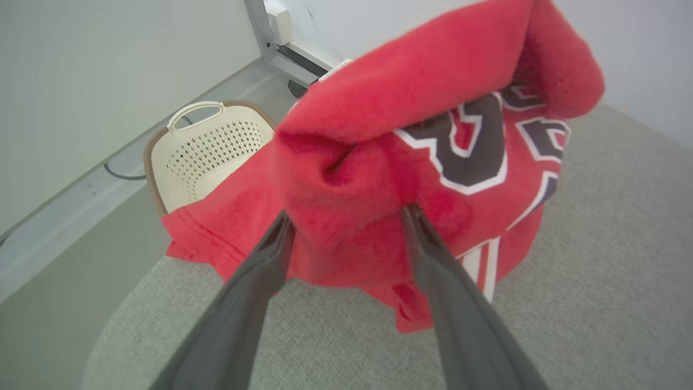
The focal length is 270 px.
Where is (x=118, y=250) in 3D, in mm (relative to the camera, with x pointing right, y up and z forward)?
(-484, -92, 535)

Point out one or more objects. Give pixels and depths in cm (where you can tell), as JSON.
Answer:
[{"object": "metal frame leg", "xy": [260, 26], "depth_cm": 68.1}, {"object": "cream perforated basket", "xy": [211, 147]}, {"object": "garment", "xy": [412, 92]}]

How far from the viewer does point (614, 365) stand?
134mm

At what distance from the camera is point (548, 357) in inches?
5.45

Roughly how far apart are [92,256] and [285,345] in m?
0.63

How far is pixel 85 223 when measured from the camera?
1.823 ft

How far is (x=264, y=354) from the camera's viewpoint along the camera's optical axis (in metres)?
0.15

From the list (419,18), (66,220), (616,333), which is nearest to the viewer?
(616,333)

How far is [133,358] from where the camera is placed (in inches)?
6.16

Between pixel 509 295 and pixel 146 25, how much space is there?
732mm

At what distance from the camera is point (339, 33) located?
0.59m

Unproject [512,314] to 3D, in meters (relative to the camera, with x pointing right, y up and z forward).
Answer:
(0.096, -0.063, 0.150)

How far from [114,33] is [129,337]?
577 millimetres

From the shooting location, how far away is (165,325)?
0.16 m

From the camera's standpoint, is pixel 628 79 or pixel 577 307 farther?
pixel 628 79

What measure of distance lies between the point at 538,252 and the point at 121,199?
0.77 meters

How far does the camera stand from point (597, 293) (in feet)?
0.51

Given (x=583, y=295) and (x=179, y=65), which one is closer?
(x=583, y=295)
